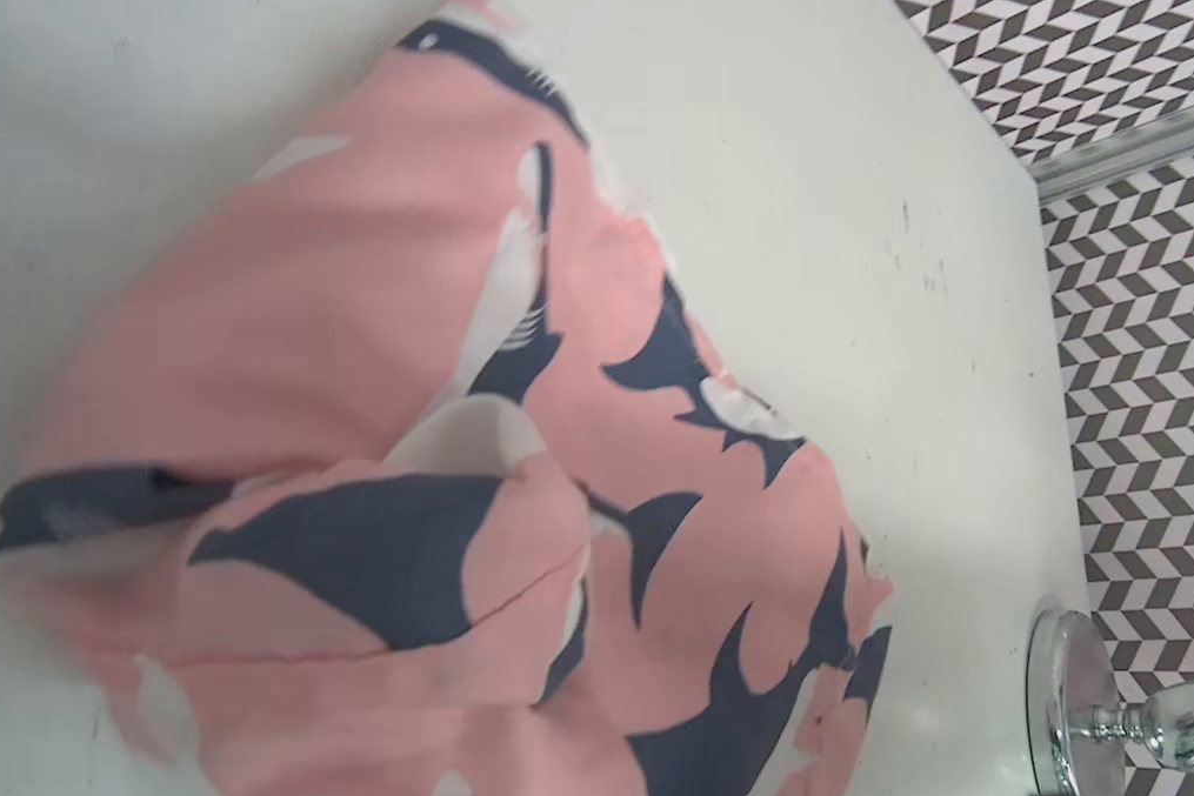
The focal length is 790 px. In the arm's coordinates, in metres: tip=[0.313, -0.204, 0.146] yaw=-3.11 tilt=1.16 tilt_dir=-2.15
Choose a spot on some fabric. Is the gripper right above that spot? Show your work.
Fabric: at (313, 419)
Spot straight below the gripper: (215, 752)
Error right in the image ≈ -0.009 m, after correcting for the viewing angle (in raw pixels, the point is right of the landing spot)
Error up in the image ≈ 0.059 m
Image right, in the arm's axes = (cos(yaw), sin(yaw)) = (cos(-3.11), sin(-3.11)) = (-1.000, -0.032)
Image up, in the arm's axes = (-sin(yaw), cos(yaw)) = (0.032, -1.000)
Move = error right * image right + error up * image up = -0.009 * (-1.000, -0.032) + 0.059 * (0.032, -1.000) = (0.011, -0.059) m
Target = tip + move = (0.313, -0.204) + (0.011, -0.059) = (0.324, -0.263) m
Distance to move = sqrt(0.011^2 + (-0.059)^2) = 0.060 m
Lined up (within 0.02 m)? 0.060 >= 0.02, so no
